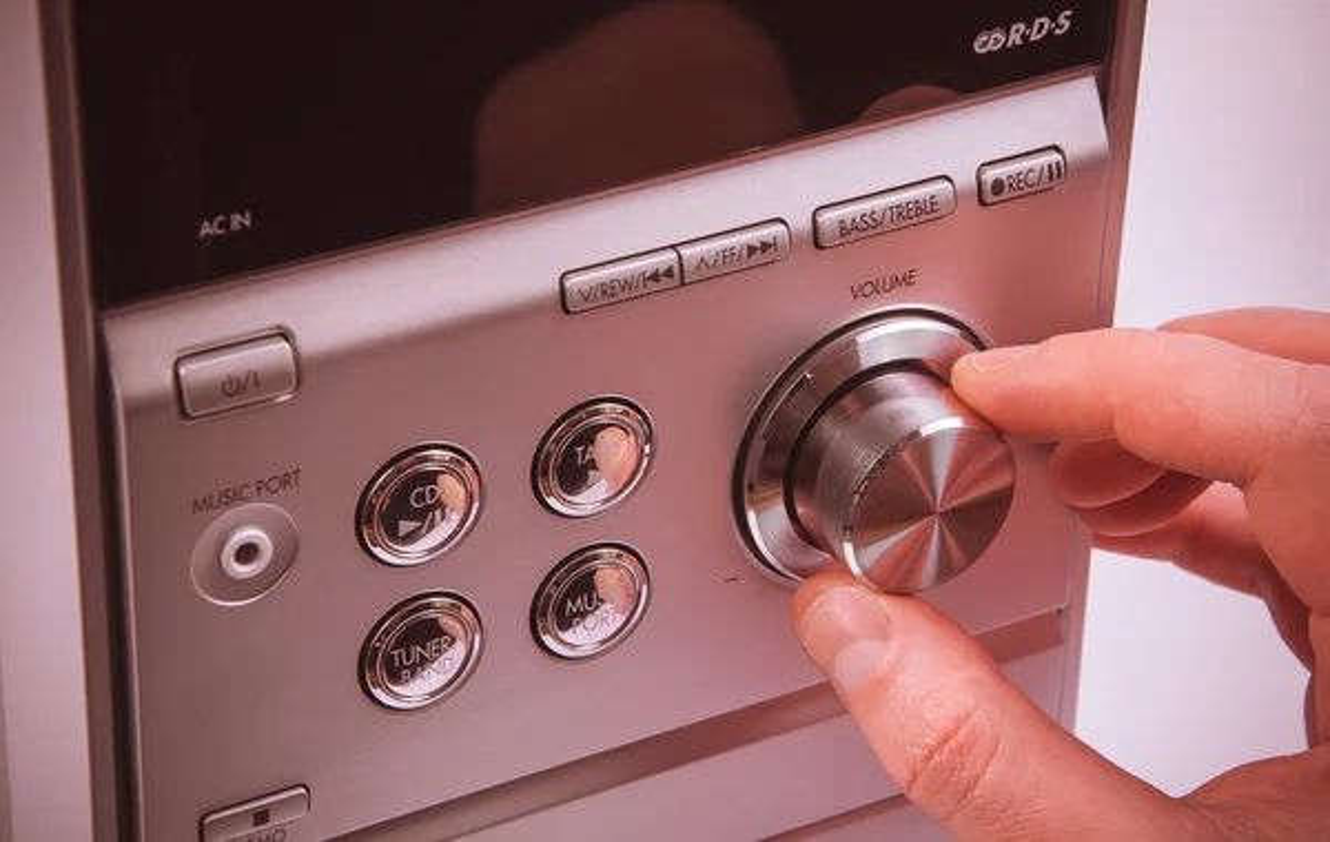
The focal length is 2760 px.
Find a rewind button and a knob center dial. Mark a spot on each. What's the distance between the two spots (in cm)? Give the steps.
Rewind button: pixel (621, 280), depth ~ 44.2 cm
Knob center dial: pixel (874, 461), depth ~ 46.1 cm
Gap across the image ~ 5.1 cm
Depth gap = 46.1 - 44.2 = 1.9 cm
Total distance = sqrt(gap across the image**2 + depth gap**2) = sqrt(5.1**2 + 1.9**2) = 5.4 cm
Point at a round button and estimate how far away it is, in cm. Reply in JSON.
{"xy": [422, 652], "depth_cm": 45.7}
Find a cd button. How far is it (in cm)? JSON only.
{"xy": [420, 506], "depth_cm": 44.4}
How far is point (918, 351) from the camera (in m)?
0.481
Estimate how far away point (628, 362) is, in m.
0.451
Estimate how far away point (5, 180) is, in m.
0.397
